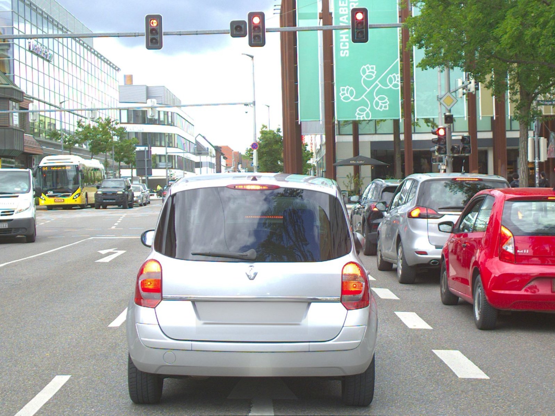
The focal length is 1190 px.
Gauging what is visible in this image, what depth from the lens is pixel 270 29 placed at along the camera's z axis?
35234 mm

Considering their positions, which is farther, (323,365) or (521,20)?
(521,20)

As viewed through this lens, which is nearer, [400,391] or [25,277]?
[400,391]

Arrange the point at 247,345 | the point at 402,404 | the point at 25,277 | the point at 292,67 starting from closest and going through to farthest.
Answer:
the point at 247,345 → the point at 402,404 → the point at 25,277 → the point at 292,67

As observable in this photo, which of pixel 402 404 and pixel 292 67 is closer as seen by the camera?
pixel 402 404

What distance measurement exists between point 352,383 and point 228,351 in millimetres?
970

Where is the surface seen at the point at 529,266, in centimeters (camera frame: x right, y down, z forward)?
(250, 57, 1178)

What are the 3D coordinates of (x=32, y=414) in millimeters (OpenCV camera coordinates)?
(-1603, 1344, 7797)

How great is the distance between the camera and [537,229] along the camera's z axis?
1183 centimetres

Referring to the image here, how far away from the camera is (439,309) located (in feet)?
46.7

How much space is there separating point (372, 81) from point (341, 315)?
58686mm

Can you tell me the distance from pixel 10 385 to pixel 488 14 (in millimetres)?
17091

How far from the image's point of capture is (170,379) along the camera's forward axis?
26.0ft

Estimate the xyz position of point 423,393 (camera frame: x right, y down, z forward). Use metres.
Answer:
(1.05, 1.33, 8.58)

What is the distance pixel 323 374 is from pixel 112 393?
1.77 m

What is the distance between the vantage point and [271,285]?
24.5 feet

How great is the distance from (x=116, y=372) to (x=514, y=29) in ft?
51.7

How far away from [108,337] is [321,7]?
55649 millimetres

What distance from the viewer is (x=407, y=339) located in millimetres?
11267

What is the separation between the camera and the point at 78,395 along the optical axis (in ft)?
27.5

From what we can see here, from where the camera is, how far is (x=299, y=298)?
749cm

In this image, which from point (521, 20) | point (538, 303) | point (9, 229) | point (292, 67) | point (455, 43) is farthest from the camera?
point (292, 67)

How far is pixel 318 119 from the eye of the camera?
65.5 meters
